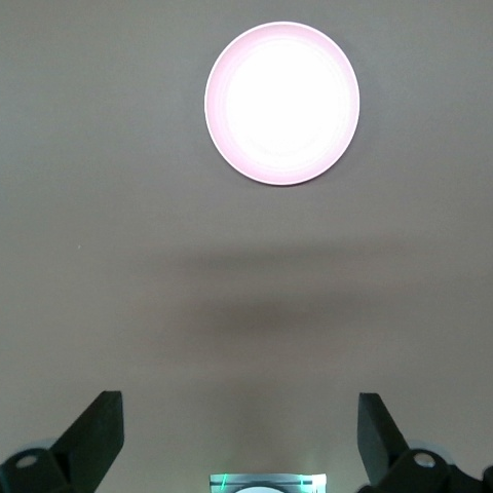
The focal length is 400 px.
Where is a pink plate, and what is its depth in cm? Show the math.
Pixel: (282, 95)
Opposite edges: (281, 22), (281, 184)
Span in pixels = 184 - 22 = 162 px
True span ≈ 19.9 cm
Distance from the camera = focal length · true span / span in pixels = 400 · 19.9 / 162 = 49.1 cm
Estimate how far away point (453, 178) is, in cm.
54.0
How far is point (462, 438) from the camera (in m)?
0.624
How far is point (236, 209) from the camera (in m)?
0.559
